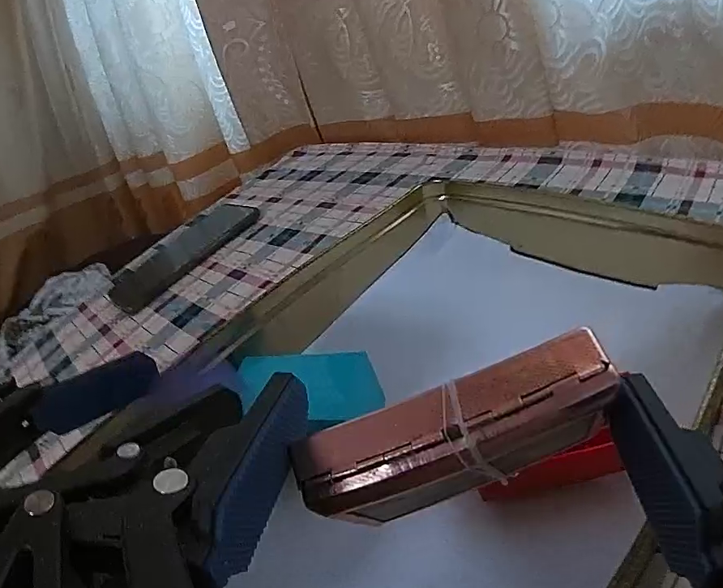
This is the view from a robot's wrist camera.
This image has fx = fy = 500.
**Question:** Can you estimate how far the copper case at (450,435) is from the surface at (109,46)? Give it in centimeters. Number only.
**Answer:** 93.8

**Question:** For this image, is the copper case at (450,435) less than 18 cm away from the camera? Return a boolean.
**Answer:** True

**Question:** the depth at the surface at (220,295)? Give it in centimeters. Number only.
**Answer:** 37.4

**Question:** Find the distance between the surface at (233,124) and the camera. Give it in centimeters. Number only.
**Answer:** 63.9

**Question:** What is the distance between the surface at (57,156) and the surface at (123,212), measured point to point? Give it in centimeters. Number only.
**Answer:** 23.7

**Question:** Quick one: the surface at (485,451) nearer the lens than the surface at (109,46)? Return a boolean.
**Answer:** True

